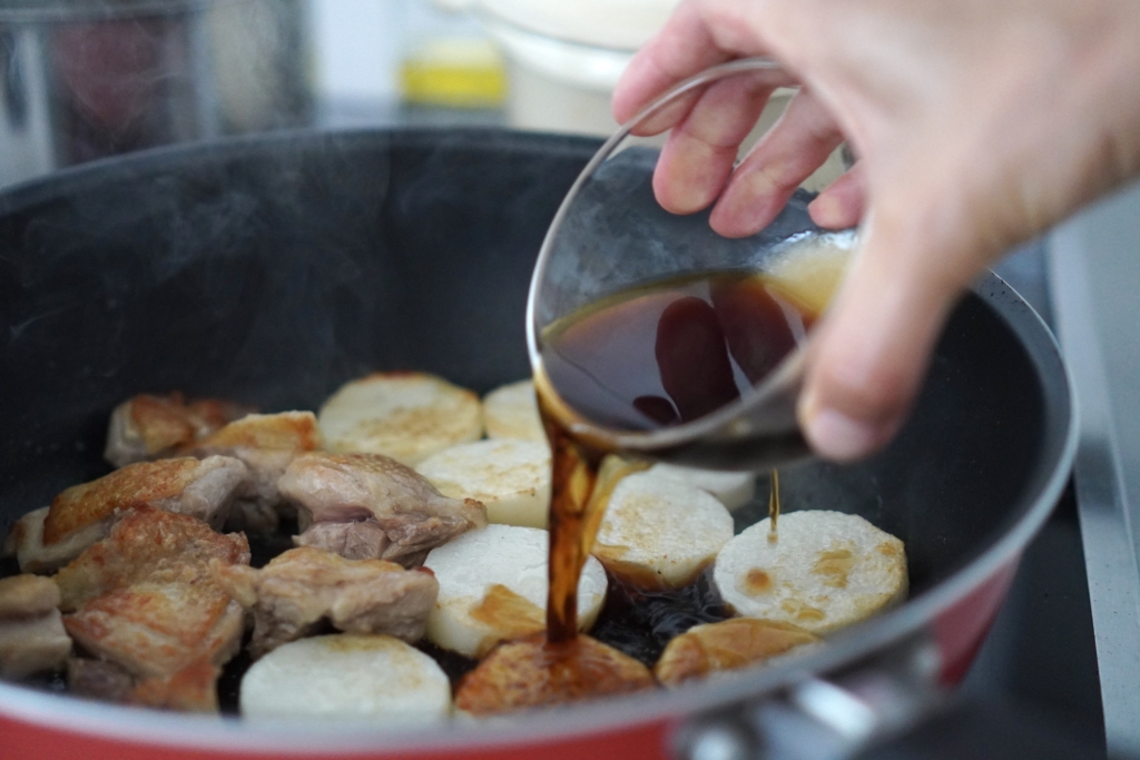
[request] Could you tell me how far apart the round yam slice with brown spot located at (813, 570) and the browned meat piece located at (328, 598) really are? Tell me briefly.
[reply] I'd say 4.7 in.
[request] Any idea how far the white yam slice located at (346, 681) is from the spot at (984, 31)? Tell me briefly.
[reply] They're about 7.6 in apart.
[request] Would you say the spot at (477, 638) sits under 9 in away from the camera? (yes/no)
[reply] No.
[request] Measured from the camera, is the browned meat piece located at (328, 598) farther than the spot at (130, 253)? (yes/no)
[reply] No.
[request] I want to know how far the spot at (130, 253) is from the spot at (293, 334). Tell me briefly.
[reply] Roughly 2.5 in.
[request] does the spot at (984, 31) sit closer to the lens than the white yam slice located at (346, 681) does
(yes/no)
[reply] Yes.
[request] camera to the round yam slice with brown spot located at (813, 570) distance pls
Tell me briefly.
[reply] I'd estimate 16.2 in.
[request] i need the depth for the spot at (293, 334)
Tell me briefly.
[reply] Close to 19.8 in.
